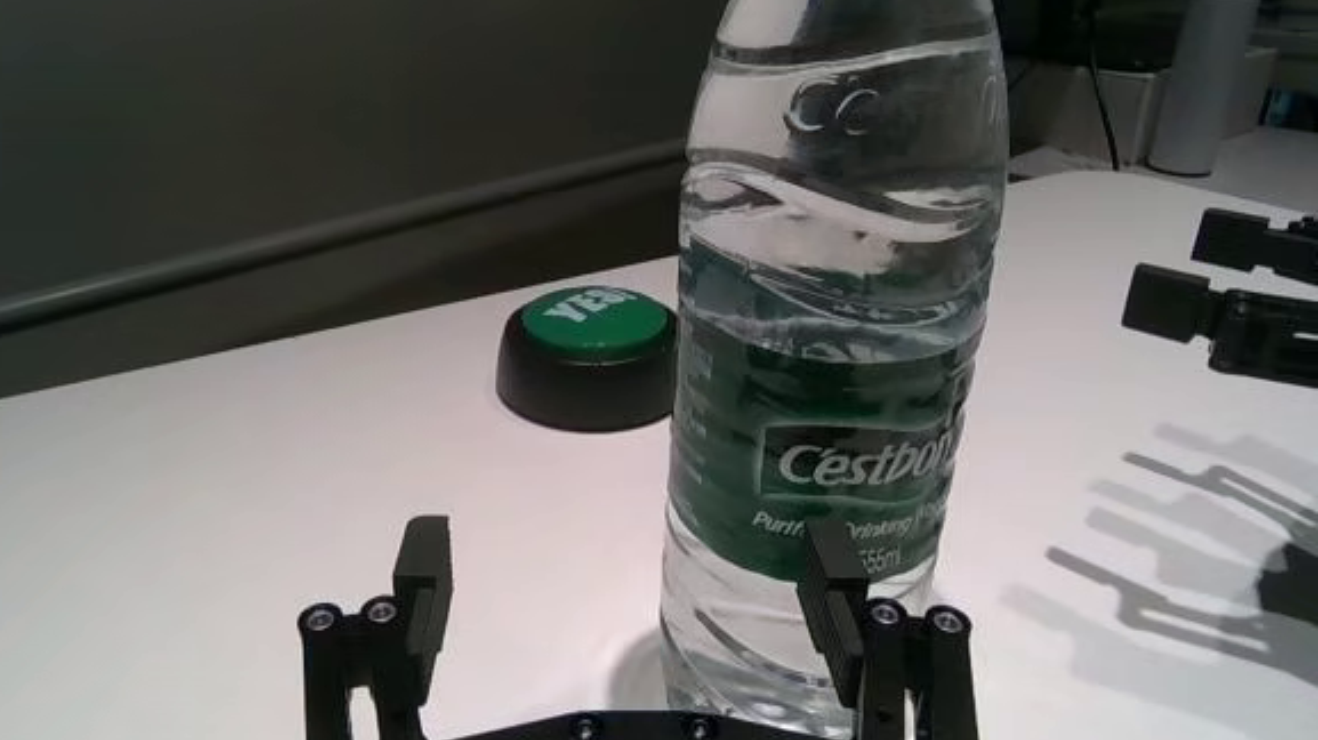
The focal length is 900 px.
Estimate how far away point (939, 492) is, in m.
0.20
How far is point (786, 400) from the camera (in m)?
0.18
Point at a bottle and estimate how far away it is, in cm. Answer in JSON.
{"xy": [848, 140], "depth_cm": 15.9}
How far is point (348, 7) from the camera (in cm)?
89.9
